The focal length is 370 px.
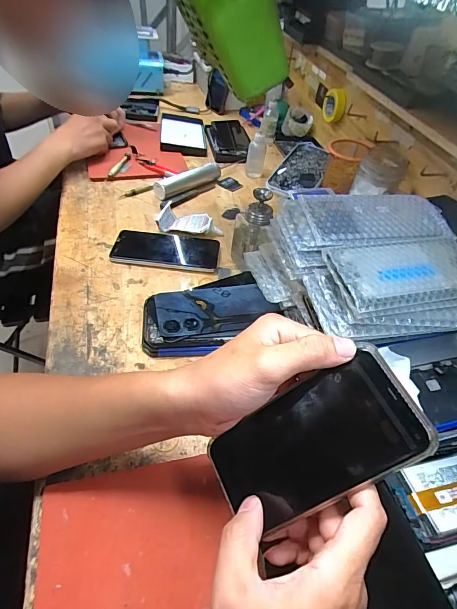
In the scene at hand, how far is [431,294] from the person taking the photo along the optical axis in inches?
14.39

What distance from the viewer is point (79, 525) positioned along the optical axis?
0.314 metres

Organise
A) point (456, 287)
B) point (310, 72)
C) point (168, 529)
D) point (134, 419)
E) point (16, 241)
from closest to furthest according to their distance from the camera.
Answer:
point (134, 419)
point (168, 529)
point (456, 287)
point (16, 241)
point (310, 72)

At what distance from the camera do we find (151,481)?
34.4 centimetres

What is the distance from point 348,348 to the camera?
245 millimetres

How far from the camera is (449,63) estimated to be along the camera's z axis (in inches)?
20.77

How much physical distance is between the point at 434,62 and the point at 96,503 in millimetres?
710

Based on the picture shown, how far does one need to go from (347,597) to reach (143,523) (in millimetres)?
186

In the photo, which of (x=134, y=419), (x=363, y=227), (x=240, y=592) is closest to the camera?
(x=240, y=592)

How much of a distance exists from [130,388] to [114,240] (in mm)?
358

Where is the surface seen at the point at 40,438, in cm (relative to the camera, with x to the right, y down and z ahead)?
(-15.0, 10.7, 29.5)

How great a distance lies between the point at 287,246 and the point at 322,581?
31.7cm

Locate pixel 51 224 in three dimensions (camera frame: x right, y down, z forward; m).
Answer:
(-0.341, -0.154, 0.710)

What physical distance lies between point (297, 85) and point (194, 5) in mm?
711

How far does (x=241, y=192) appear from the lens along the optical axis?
71.9 centimetres

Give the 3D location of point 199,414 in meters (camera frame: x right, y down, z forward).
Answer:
(-0.020, 0.077, 0.256)

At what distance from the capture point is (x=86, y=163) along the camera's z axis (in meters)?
0.694

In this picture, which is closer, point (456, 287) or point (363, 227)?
point (456, 287)

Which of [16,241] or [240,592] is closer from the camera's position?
[240,592]

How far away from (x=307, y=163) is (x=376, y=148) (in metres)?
0.182

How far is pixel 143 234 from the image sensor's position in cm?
58.3

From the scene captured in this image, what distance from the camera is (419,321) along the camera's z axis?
0.373 meters

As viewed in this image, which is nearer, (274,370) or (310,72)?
(274,370)
